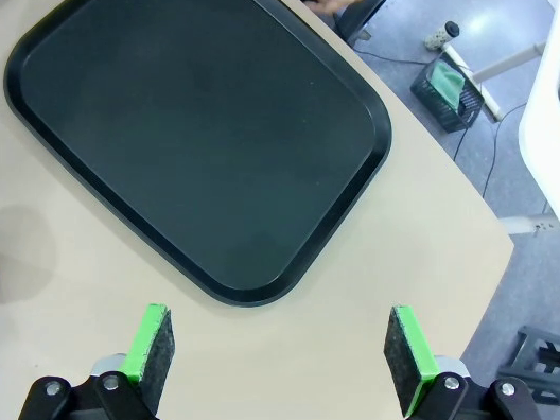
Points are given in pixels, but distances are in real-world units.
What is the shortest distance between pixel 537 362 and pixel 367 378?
6.329 ft

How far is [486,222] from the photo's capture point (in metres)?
0.45

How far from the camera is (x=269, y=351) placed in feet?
1.13

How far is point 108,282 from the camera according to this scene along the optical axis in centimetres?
30.2

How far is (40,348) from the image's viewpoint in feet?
0.90

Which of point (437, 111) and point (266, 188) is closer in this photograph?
point (266, 188)

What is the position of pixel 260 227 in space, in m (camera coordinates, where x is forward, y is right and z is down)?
(0.347, -0.018, 0.016)

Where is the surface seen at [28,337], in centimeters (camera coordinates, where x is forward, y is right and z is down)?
(27.2, -22.0, 11.2)

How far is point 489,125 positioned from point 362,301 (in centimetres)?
175.8

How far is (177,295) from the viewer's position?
321 millimetres

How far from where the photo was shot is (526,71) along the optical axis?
1.91m

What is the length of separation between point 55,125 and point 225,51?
0.18m

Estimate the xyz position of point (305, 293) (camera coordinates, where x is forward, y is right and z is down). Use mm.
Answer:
(361, 25, 79)

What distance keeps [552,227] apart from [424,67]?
3.547 feet

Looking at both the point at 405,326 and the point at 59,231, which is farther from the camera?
the point at 59,231

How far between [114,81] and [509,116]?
209.3 cm

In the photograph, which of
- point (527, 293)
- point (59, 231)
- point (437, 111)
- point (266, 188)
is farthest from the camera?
point (527, 293)

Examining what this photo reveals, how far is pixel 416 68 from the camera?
62.33 inches

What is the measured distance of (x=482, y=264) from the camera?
1.463ft

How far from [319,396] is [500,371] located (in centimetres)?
177.4

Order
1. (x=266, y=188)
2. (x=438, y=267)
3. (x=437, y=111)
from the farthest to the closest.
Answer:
(x=437, y=111), (x=438, y=267), (x=266, y=188)

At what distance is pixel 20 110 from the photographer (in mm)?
275

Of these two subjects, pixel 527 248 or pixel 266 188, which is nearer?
pixel 266 188
